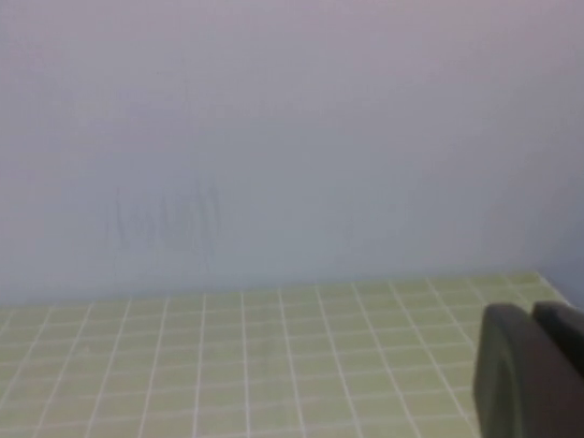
Comparing the plain pale wall seen at (262,125) and point (506,432), the more distant object is the plain pale wall seen at (262,125).
From where the picture was taken, point (417,220) is about 0.833 metres away.
Point (192,54) appears at a camera distance of 0.716 metres.
The depth of point (424,84) is 0.755 metres.
Relative to the camera, point (165,200) sits at a depth of 0.791 metres.
From where the picture was taken, point (442,280) is about 0.868 metres away.
